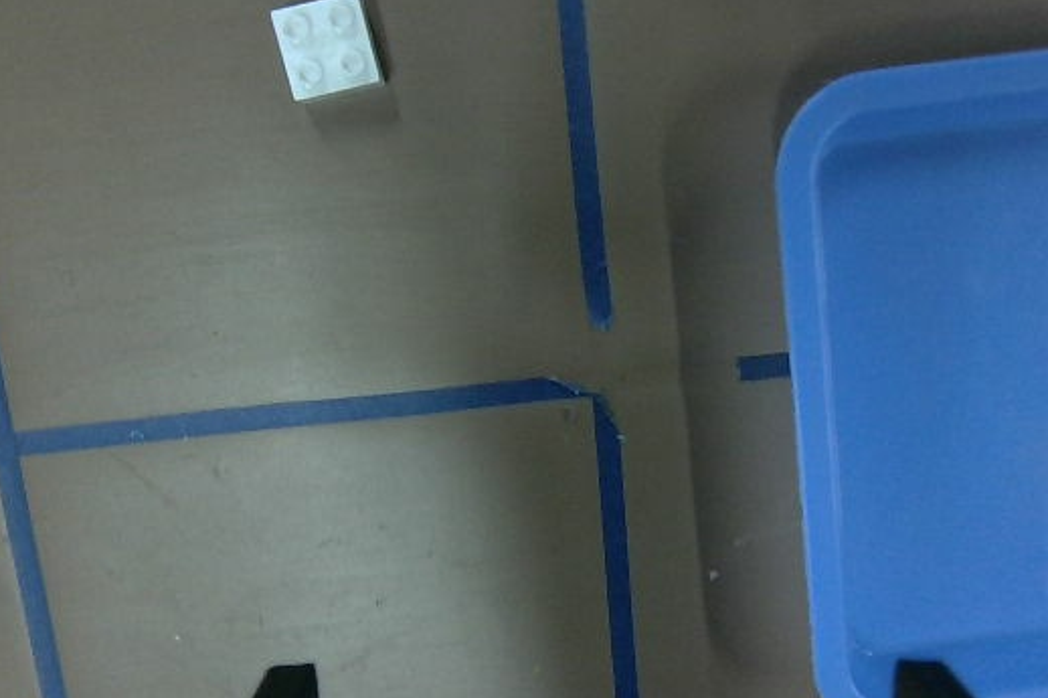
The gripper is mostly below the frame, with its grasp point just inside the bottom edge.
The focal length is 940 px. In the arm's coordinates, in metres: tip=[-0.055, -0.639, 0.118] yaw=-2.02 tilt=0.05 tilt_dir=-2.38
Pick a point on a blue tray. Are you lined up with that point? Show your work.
Blue tray: at (980, 209)
Going straight down, the gripper lands at: (548, 429)
Error right in the picture ~ 0.154 m
Error up in the picture ~ 0.079 m
Picture right, in the arm's axes = (cos(yaw), sin(yaw)) = (cos(-2.02), sin(-2.02)) = (-0.434, -0.901)
Picture up, in the arm's axes = (-sin(yaw), cos(yaw)) = (0.901, -0.434)
Move = error right * picture right + error up * picture up = 0.154 * (-0.434, -0.901) + 0.079 * (0.901, -0.434) = (0.004, -0.173) m
New position = tip + move = (-0.055, -0.639) + (0.004, -0.173) = (-0.051, -0.812) m
Distance to move = sqrt(0.004**2 + (-0.173)**2) = 0.173 m
Lined up (within 0.02 m)? 0.173 >= 0.02, so no
